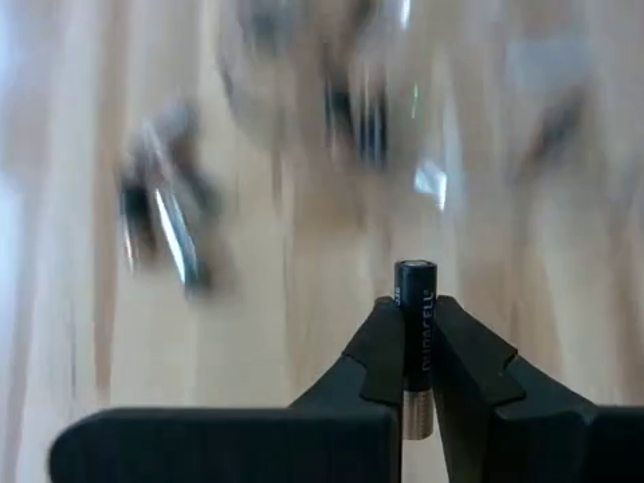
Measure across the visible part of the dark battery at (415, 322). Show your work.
True size ≈ 2.8 cm
Edges: (415, 260), (415, 391)
Size in the image = 391 - 260 = 131 px
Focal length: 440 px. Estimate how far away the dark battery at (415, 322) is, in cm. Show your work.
Distance = focal length * true size / size in the image = 440 * 2.8 / 131 = 9.4 cm
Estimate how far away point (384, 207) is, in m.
0.23
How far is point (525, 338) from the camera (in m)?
0.22
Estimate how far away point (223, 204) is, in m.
0.24
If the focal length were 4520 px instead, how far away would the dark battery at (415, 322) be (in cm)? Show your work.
Distance = focal length * true size / size in the image = 4520 * 2.8 / 131 = 96.6 cm
